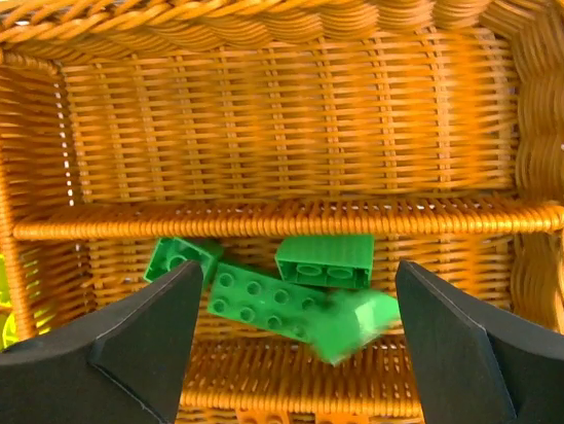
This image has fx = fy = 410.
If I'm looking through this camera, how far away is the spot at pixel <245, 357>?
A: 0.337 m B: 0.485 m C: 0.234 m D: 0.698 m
C
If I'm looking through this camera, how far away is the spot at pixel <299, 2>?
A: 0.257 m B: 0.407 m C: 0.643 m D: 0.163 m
D
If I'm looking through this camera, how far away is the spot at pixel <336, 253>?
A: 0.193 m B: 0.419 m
A
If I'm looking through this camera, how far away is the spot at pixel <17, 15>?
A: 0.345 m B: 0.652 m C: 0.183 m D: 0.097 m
C
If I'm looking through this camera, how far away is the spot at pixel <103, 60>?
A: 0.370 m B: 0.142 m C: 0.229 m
C
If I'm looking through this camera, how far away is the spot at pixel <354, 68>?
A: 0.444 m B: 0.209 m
B
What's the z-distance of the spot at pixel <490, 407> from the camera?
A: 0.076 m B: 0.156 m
A
